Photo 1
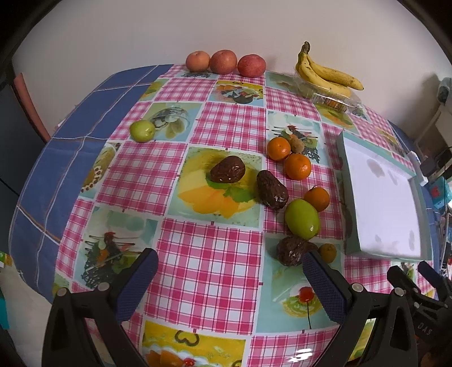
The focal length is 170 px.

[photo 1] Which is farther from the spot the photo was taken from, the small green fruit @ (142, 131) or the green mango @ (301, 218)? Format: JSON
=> {"result": "small green fruit"}
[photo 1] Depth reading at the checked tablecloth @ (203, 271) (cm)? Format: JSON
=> {"result_cm": 17.7}
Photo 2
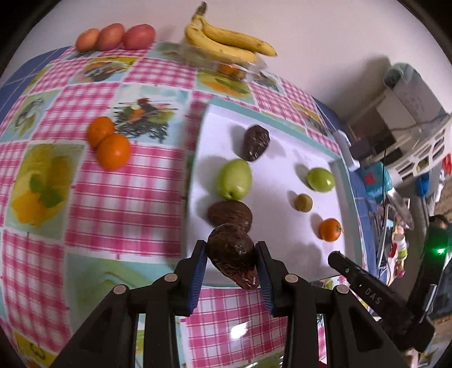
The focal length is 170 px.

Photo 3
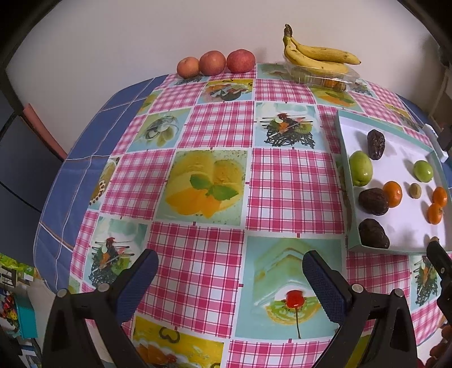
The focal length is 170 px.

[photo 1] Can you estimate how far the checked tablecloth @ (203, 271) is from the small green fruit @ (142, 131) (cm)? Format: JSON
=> {"result_cm": 22.4}
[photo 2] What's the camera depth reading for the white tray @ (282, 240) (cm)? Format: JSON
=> {"result_cm": 20.3}
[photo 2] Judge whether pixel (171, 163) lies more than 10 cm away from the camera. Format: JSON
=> {"result": true}
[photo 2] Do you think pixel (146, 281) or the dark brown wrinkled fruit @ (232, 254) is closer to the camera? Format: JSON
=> {"result": "dark brown wrinkled fruit @ (232, 254)"}
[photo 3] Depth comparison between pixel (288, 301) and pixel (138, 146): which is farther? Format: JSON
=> {"result": "pixel (138, 146)"}
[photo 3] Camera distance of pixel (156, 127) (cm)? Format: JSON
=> {"result_cm": 31.0}
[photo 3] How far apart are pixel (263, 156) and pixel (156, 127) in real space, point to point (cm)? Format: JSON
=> {"result_cm": 22.5}
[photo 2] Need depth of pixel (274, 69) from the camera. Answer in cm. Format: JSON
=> {"result_cm": 40.3}
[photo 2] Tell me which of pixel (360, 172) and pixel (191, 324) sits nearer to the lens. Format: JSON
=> {"result": "pixel (191, 324)"}
